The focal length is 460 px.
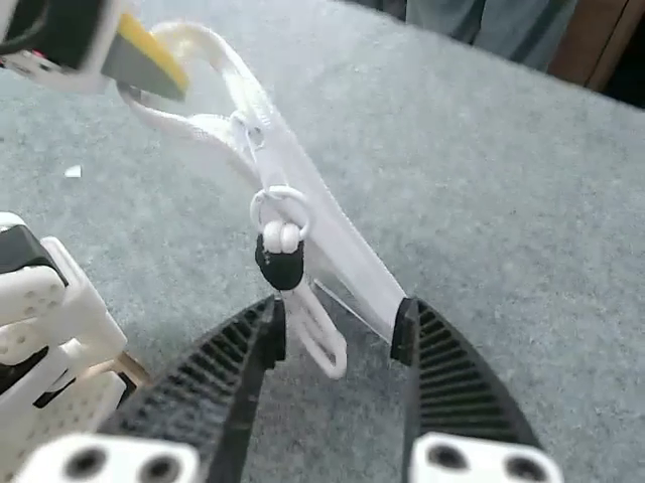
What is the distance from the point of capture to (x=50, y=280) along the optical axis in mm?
226

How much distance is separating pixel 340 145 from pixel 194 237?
0.172m

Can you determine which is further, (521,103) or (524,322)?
(521,103)

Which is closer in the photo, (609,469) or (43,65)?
(43,65)

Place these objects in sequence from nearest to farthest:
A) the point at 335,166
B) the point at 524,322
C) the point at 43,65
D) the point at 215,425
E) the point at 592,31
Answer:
the point at 215,425 < the point at 43,65 < the point at 524,322 < the point at 335,166 < the point at 592,31

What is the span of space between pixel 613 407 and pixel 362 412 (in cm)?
16.2

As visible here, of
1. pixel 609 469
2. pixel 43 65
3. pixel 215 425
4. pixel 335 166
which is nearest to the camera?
pixel 215 425

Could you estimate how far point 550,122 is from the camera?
0.470 metres

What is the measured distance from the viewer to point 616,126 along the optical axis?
1.513ft

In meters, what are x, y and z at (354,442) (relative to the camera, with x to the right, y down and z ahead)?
(0.024, 0.130, 0.289)

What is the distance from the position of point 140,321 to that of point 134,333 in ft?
0.033

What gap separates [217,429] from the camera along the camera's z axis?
0.278 ft

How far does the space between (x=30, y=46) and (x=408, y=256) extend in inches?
11.40

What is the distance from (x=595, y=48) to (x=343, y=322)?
3.486ft

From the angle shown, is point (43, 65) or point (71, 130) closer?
point (43, 65)

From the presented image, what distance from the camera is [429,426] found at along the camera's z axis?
8.6 cm

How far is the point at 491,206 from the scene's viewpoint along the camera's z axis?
15.89 inches

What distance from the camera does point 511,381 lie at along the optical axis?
0.308 meters

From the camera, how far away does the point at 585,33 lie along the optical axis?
1042mm

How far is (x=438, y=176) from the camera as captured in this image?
429 millimetres

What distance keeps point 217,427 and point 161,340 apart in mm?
270

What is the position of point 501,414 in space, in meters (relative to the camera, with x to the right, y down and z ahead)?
(0.035, 0.034, 0.088)

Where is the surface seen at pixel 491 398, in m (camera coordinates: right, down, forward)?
(0.035, 0.033, 0.092)
